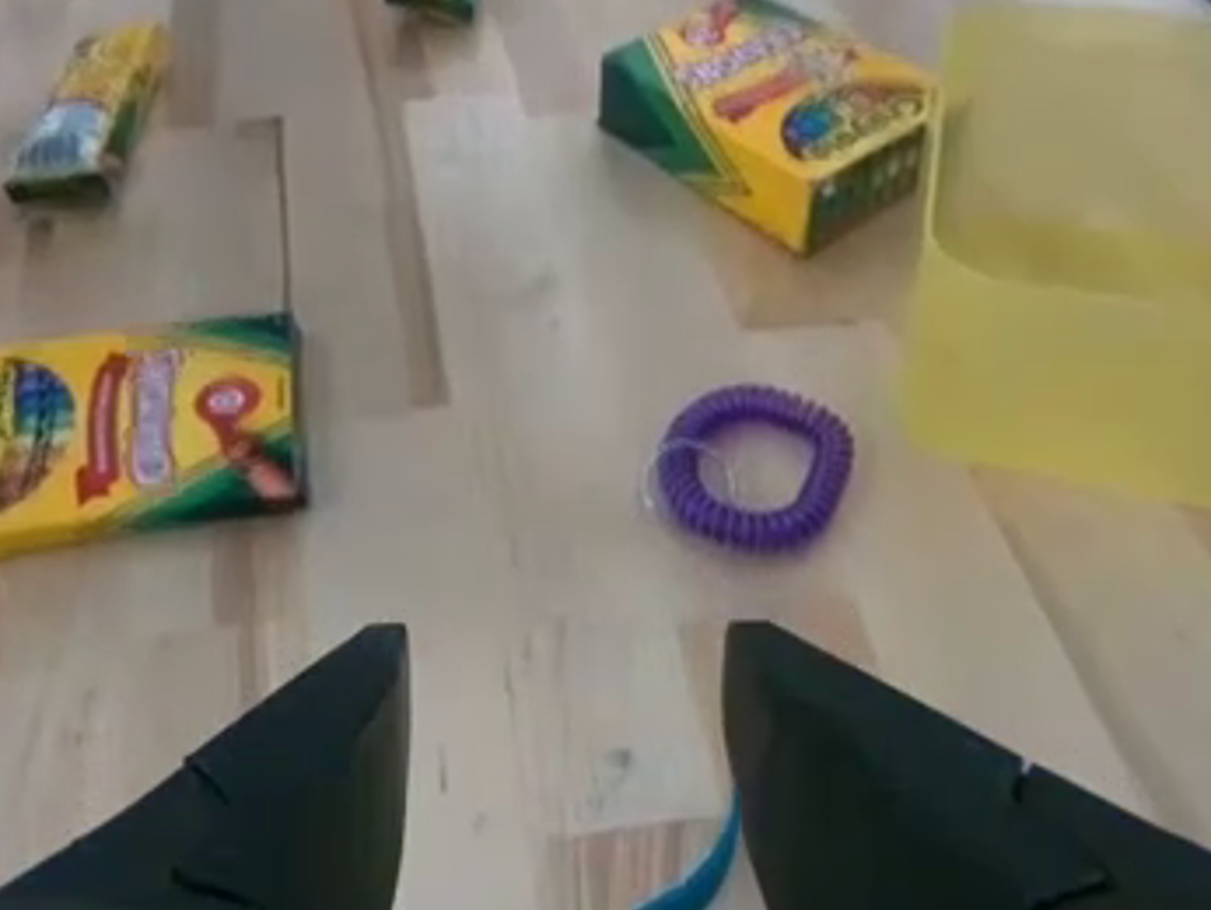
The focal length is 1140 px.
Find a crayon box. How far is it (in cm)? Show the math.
Position in the image: (754, 99)
Edges: (653, 31), (904, 190)
Span in the image = √((904 - 653)² + (190 - 31)²) = 297 px
True span ≈ 10.2 cm
Distance from the camera = focal length × true span / span in the image = 1140 × 10.2 / 297 = 39.2 cm
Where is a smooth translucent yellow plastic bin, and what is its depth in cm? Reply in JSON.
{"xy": [1135, 225], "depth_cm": 35.2}
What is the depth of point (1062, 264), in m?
0.348
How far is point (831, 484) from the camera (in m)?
0.289
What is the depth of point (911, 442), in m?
0.304
